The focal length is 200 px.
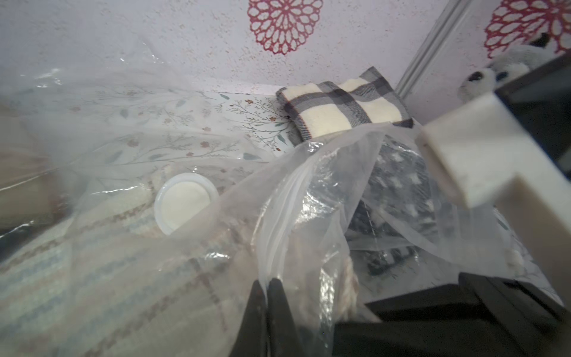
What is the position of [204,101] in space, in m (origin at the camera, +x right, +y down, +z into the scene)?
(-0.143, -0.149, 0.422)

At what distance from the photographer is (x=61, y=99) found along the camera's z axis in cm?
33.3

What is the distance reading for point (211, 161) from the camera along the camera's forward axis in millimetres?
310

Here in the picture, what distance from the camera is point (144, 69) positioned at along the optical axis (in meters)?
0.412

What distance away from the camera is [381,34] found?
52.0 cm

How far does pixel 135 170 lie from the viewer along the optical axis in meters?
0.269

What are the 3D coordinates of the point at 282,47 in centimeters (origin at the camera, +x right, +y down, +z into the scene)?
(2.3, -28.6, 47.3)

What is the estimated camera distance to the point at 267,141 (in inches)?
14.87

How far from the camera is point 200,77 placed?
45.9 centimetres

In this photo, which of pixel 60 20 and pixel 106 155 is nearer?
pixel 106 155

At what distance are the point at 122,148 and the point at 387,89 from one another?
0.515m

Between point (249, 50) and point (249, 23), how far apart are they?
0.155 feet

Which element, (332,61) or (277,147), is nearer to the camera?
(277,147)

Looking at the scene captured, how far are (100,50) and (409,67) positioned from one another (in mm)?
785

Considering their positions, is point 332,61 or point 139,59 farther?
point 332,61

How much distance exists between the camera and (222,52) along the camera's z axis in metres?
0.442

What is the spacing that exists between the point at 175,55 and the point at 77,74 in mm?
184
